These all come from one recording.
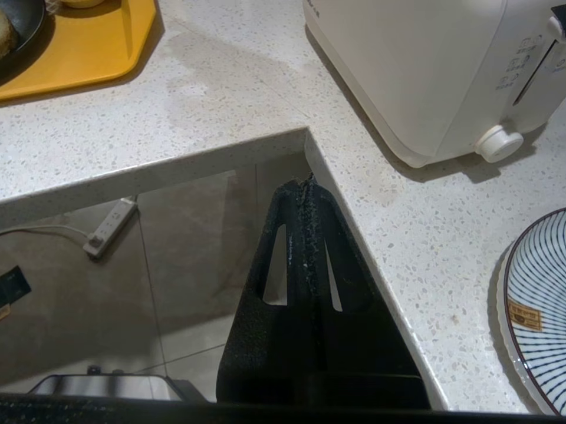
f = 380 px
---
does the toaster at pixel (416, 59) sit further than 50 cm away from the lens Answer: No.
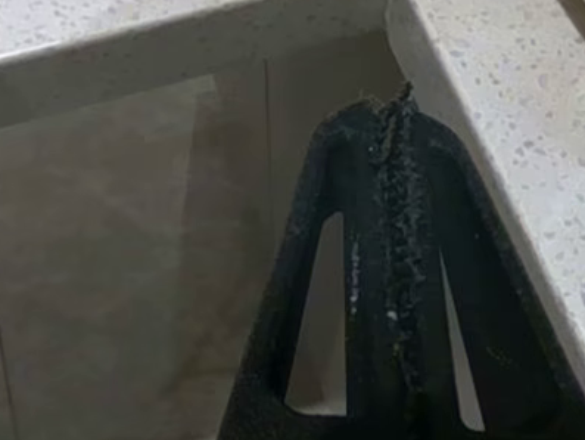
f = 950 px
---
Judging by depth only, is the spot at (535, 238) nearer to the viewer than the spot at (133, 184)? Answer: Yes.
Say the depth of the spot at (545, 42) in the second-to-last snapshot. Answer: Its depth is about 22.4 cm.
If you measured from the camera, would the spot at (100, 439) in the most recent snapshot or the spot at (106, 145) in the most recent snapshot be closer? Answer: The spot at (100, 439) in the most recent snapshot is nearer.
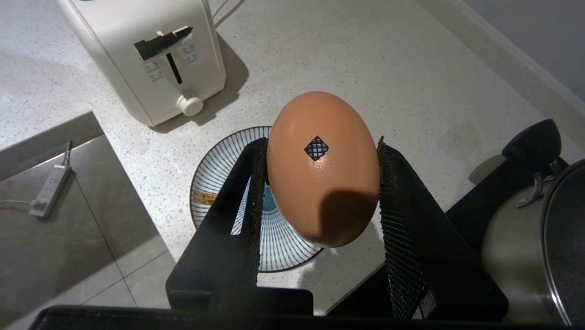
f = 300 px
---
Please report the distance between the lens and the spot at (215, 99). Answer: About 43.5 cm.
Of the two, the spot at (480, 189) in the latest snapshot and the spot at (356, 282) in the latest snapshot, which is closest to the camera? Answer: It looks like the spot at (356, 282) in the latest snapshot is nearer.
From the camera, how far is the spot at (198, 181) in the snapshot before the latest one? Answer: Around 130.8 cm.
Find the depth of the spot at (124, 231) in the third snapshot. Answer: 116.1 cm, roughly.
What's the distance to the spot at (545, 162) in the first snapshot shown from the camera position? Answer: Somewhere near 34.4 cm.
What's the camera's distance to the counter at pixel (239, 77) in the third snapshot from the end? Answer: I'd say 37.7 cm.
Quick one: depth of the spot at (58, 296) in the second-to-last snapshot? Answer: Maybe 121.9 cm.
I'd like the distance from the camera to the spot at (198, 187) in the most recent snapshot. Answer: 35.6 cm, roughly.
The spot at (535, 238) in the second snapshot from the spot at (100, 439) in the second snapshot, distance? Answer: Around 92.0 cm, point to point.
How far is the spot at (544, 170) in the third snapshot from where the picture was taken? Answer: 29.3 cm.
